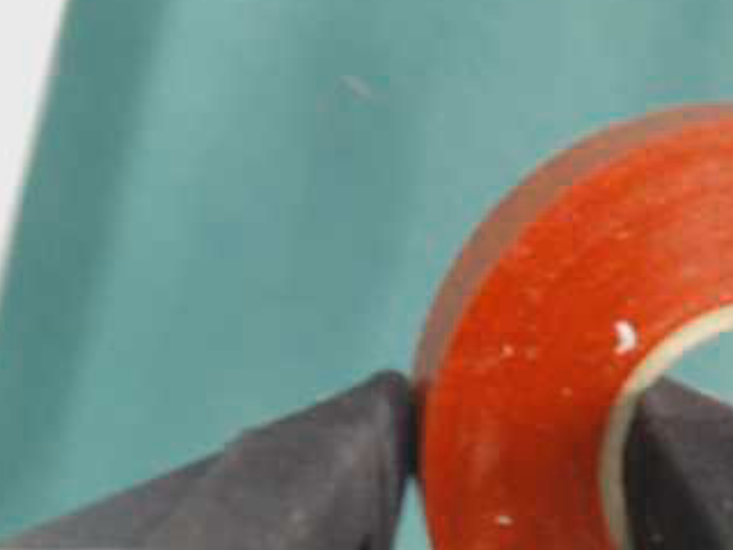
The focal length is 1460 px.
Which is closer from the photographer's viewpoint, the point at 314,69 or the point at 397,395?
the point at 397,395

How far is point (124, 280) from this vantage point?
24.8 centimetres

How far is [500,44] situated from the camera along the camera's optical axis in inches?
10.06

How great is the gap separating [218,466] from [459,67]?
14.3 centimetres

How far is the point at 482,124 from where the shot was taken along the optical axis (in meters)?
0.255

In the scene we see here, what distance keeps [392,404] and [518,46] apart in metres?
0.127

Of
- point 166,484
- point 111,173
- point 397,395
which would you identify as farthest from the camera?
point 111,173

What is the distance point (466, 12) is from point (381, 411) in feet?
0.433

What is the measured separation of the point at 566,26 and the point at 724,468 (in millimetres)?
158

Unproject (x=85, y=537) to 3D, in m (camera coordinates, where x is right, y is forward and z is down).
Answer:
(-0.020, 0.104, 0.019)

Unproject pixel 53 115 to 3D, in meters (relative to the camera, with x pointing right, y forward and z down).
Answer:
(-0.051, 0.246, -0.026)

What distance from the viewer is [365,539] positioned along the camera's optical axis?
13.6cm

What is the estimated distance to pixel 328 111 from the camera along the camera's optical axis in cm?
25.2

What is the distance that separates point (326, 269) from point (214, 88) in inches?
1.40

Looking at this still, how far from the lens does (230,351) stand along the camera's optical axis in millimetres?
250

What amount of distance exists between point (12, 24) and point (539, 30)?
88 millimetres

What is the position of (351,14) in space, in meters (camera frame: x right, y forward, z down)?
(-0.002, 0.252, -0.044)

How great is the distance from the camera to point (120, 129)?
24.7cm

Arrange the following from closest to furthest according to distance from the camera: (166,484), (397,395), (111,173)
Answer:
(166,484)
(397,395)
(111,173)

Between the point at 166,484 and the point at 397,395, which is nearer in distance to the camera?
the point at 166,484

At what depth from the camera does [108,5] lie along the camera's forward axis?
0.247 m

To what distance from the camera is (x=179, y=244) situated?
249 mm

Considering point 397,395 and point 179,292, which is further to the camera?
point 179,292
